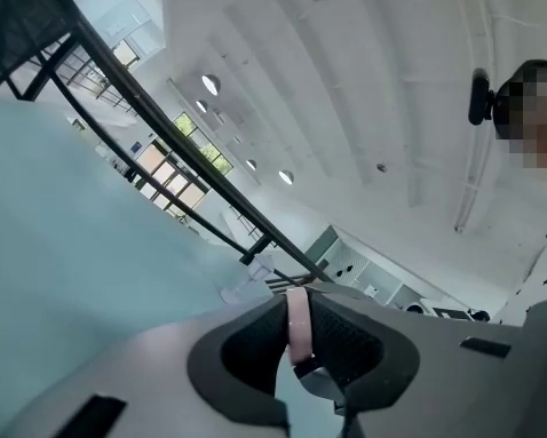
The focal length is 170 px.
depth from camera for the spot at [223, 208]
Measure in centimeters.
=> 739.4 cm.
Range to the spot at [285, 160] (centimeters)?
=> Depth: 598.7 cm.
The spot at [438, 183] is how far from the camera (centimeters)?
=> Depth: 217.6 cm.
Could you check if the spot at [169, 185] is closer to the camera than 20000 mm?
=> Yes
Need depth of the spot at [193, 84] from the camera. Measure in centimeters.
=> Looks like 488.4 cm.
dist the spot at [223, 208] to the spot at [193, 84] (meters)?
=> About 4.960 m, straight-line.
